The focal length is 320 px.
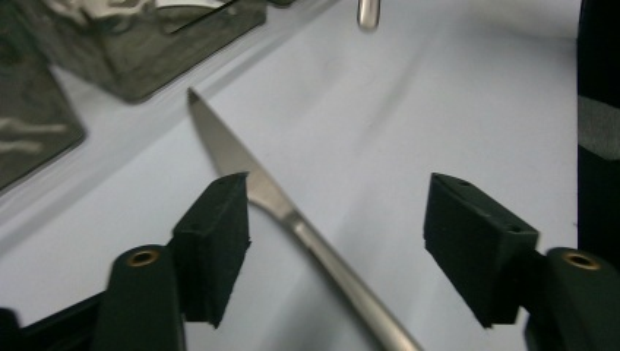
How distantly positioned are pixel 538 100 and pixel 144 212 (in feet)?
0.957

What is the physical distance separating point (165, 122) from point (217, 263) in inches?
6.01

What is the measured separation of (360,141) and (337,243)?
0.244 ft

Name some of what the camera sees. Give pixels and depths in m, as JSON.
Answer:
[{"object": "table knife", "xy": [293, 220], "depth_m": 0.158}]

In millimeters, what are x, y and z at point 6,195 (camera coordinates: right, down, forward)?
(-150, 10, 155)

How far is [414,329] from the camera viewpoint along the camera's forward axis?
13.6 centimetres

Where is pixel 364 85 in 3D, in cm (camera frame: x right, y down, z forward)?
(4.1, -6.8, 23.9)

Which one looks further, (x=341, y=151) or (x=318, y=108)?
(x=318, y=108)

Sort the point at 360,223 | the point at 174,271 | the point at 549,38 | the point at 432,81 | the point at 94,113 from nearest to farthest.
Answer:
the point at 174,271 < the point at 360,223 < the point at 94,113 < the point at 432,81 < the point at 549,38

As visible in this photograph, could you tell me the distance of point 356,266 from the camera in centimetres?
15.1

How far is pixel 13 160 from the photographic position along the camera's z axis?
0.152 meters

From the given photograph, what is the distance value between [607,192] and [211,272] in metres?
0.366

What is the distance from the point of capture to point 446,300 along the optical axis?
14.5 centimetres

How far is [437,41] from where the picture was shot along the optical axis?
0.292 meters

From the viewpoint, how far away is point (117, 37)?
0.171 metres

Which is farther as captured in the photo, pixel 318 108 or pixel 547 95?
pixel 547 95

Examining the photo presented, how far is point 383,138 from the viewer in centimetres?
20.6

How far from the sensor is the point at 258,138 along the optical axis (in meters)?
0.195
